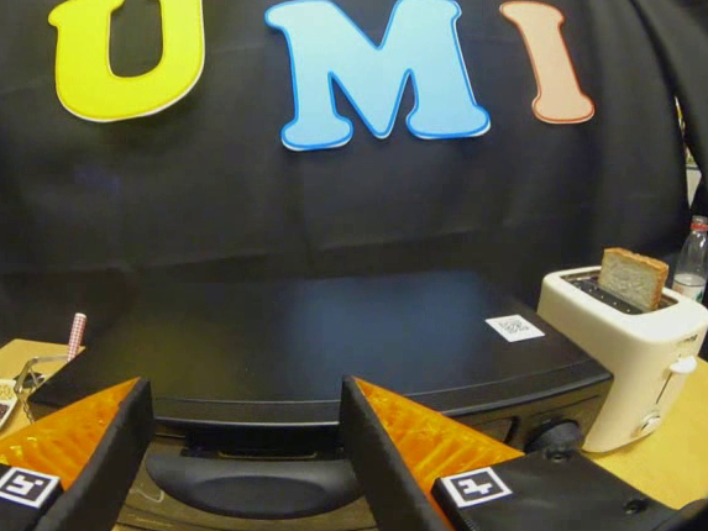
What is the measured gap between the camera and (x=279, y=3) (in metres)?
0.554

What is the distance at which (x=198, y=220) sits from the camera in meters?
0.619

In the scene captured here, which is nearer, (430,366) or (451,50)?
(430,366)

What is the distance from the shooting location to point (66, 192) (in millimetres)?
559

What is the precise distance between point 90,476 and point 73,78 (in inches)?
29.59

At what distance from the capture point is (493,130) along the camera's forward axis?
26.37 inches

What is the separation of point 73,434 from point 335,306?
0.242m

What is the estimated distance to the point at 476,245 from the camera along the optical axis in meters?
0.715

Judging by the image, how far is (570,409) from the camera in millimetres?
192

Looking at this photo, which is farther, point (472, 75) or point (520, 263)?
point (520, 263)

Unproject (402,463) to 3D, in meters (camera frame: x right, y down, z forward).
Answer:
(0.016, 0.059, 0.094)

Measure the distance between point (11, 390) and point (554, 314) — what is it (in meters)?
0.688

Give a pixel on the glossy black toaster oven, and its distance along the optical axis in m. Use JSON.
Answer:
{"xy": [319, 343], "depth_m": 0.254}

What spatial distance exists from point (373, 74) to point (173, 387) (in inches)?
24.46

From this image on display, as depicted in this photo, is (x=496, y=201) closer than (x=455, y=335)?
No

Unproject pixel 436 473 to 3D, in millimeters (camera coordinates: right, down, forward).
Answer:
(25, 61, 91)

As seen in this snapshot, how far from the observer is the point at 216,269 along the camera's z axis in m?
0.645

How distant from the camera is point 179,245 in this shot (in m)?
0.623
